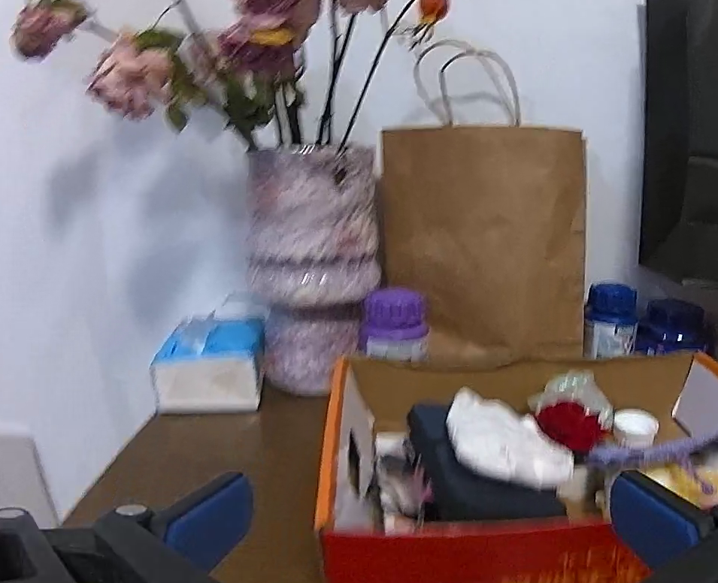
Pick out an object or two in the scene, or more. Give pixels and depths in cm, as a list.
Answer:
- brown tabletop (196, 438): 46.8 cm

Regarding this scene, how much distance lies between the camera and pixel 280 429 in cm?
48.3

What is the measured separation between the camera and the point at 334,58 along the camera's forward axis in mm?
439

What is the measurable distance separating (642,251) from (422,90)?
11.89 inches

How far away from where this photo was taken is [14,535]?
0.253ft

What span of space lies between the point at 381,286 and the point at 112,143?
0.379 metres

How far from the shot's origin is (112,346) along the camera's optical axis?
700mm

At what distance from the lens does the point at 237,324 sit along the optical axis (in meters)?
0.581

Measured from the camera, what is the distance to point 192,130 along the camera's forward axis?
617 mm

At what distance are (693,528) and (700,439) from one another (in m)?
0.252

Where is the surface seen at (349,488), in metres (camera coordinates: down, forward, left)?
(0.114, 0.313, 0.007)

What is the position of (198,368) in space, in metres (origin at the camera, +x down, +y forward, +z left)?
(0.069, 0.506, 0.151)

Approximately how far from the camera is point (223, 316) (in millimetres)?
615

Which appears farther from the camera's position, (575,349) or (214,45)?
(575,349)

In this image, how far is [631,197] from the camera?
57.2 centimetres

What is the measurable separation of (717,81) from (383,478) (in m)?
0.468

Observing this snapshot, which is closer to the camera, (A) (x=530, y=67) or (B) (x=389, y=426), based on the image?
(B) (x=389, y=426)

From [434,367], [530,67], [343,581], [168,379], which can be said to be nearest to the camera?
[343,581]
